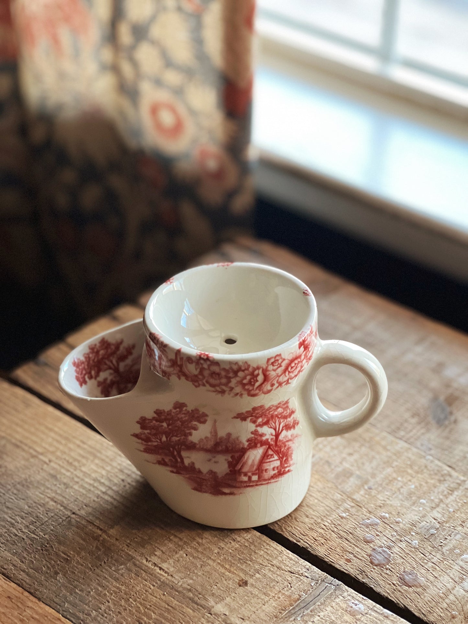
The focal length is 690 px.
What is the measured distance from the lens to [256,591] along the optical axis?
1.48 feet

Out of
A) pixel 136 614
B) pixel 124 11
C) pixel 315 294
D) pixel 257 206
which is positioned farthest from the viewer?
pixel 257 206

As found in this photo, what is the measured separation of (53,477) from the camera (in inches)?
21.0

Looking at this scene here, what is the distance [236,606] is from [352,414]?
146mm

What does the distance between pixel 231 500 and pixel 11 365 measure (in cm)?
93

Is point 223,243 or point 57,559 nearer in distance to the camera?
point 57,559

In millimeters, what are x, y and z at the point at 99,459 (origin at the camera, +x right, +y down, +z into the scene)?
(-106, 117, 546)

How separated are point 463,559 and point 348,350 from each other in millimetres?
168

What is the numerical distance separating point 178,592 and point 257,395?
0.47 ft

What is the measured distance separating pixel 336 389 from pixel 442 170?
436mm

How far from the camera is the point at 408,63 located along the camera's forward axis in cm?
106

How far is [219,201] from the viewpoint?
97 centimetres

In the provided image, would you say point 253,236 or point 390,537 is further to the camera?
point 253,236

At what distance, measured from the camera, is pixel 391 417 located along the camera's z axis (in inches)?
23.3

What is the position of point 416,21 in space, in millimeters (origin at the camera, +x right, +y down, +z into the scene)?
(281, -448, 1063)

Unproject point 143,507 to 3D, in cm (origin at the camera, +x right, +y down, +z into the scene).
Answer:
(-7, 14, 51)

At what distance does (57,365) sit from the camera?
0.64 m

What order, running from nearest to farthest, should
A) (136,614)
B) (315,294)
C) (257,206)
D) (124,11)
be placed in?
(136,614) → (315,294) → (124,11) → (257,206)

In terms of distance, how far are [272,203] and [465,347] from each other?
0.44 meters

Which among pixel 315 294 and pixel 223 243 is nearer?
pixel 315 294

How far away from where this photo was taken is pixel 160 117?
96 centimetres

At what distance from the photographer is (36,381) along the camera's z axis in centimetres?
62

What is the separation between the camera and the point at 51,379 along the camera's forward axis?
2.05 ft
